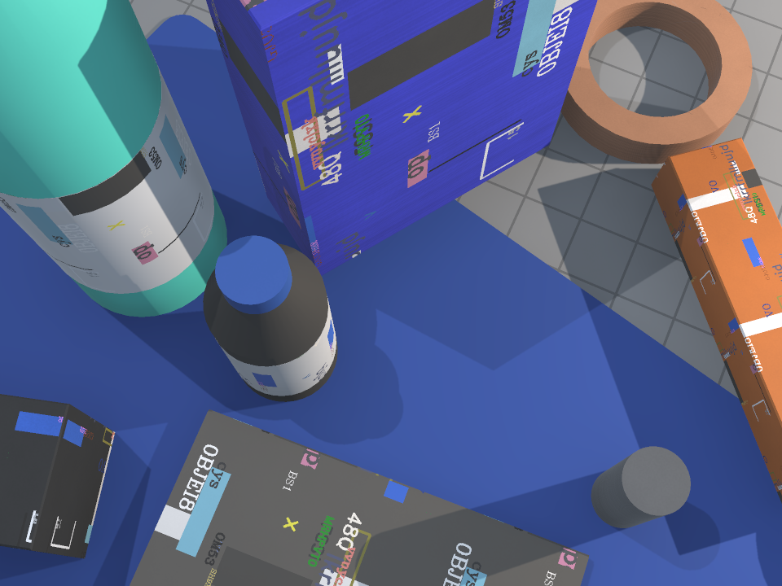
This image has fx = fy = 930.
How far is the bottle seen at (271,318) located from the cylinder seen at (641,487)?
The distance from the bottle seen at (271,318) to the cylinder seen at (641,487) is 17.8 cm.

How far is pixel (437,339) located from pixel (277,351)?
The distance from pixel (437,339) to pixel (277,351) is 12.2 cm.

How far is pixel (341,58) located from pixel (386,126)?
The distance from pixel (341,58) to pixel (386,126) is 7.0 cm.

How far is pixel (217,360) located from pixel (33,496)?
The distance from pixel (217,360) to pixel (33,496) is 12.5 cm.

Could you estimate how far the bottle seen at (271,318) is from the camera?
The photo places the bottle seen at (271,318) at a depth of 39.3 cm.

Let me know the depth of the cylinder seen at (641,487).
The distance between the lens and the cylinder seen at (641,487) is 41.0 cm.

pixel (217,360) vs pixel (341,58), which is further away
From the camera's viewpoint, the farther of pixel (217,360) and pixel (341,58) is pixel (217,360).

